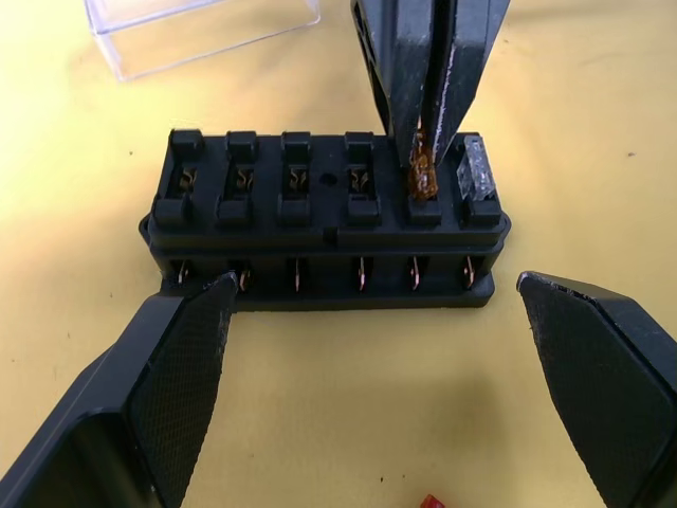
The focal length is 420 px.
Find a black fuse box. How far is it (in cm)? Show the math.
Location: (318, 227)
Opposite edges: (323, 309), (325, 135)
Apparent span = sqrt((325 - 323)**2 + (309 - 135)**2) = 174 px
Physical span ~ 5.2 cm
Distance from the camera = focal length * physical span / apparent span = 420 * 5.2 / 174 = 12.6 cm
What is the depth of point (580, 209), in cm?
15.0
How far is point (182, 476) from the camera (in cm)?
7.1
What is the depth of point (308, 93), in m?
0.179
